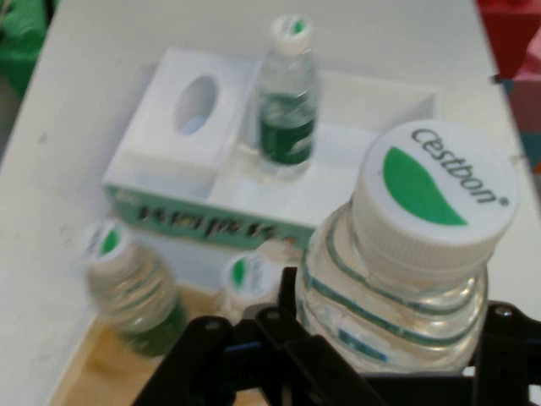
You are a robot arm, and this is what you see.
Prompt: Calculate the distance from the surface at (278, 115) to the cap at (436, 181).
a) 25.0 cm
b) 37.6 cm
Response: b)

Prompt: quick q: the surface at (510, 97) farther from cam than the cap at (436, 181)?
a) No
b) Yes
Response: b)

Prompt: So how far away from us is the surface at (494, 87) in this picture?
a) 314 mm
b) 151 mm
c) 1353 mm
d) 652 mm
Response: d)

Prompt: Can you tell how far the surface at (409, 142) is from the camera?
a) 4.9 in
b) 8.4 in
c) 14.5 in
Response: a)

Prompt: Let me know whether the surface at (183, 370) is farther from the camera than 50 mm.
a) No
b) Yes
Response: b)

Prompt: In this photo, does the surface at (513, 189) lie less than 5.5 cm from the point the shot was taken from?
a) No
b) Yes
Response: a)

